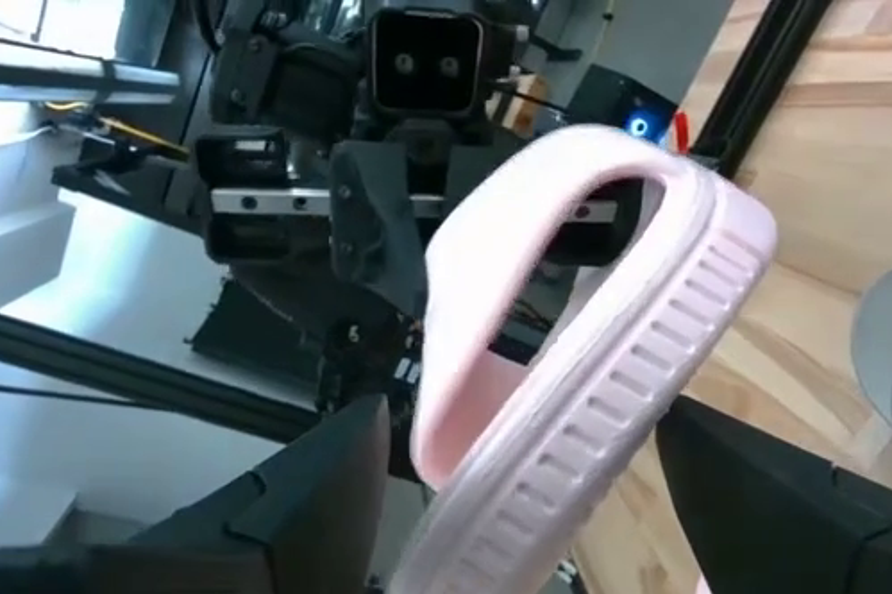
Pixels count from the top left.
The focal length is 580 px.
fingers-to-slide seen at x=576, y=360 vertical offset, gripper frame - up 1.6 cm
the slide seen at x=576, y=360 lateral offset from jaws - right 0.5 cm
